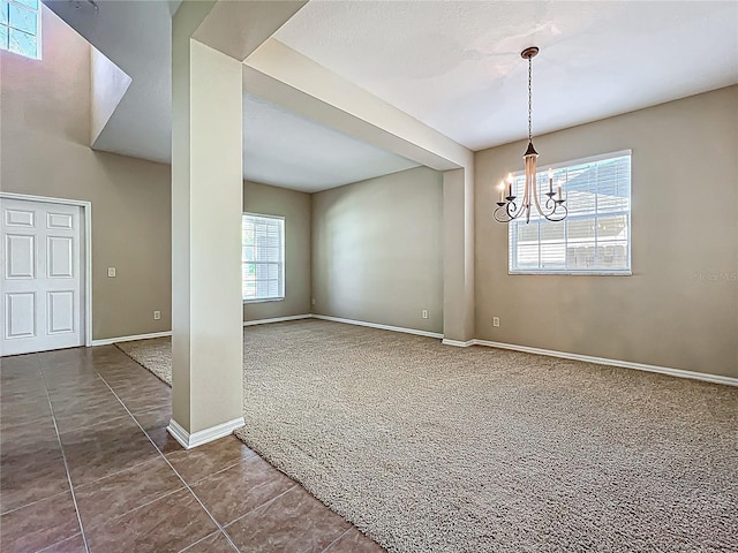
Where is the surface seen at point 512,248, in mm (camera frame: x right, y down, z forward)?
(1867, -367, 4422)

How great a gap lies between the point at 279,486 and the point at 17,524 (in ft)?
3.38

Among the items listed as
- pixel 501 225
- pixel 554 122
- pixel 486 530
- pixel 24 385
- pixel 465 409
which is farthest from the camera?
pixel 501 225

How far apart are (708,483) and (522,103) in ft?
10.5

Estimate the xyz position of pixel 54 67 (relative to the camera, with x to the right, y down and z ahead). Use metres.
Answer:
(-3.92, -2.61, 4.24)

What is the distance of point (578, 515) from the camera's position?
1.45 m

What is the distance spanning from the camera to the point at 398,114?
3514 mm

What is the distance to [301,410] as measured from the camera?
8.24 ft

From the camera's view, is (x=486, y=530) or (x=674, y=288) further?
(x=674, y=288)

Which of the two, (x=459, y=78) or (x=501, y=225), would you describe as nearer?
(x=459, y=78)

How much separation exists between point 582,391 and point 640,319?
125 cm

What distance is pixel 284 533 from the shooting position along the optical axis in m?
1.35

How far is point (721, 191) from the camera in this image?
309cm

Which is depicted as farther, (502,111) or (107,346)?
(107,346)

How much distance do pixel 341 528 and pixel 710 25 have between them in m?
3.74

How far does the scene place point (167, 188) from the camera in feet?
17.1

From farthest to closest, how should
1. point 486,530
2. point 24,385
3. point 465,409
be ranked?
point 24,385, point 465,409, point 486,530

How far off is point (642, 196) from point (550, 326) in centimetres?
167

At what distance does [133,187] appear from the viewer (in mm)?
4914

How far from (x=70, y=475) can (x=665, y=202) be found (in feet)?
16.5

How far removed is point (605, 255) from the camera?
372 cm

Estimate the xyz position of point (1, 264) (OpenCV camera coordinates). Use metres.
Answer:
(-4.24, -0.14, 3.93)

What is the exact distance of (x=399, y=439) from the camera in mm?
2080
